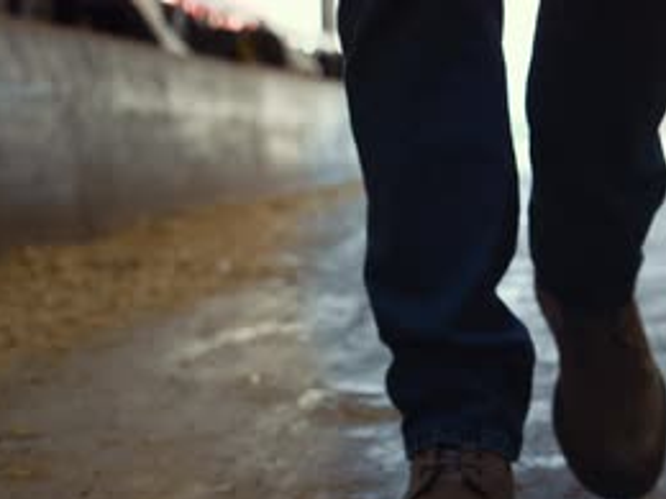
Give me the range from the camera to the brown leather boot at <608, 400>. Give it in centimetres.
About 140.3 centimetres from the camera.

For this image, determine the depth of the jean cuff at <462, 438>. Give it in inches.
The camera is 50.0 inches from the jean cuff at <462, 438>.

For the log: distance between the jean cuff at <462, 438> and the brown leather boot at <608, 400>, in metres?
Somewhere around 0.192 metres.

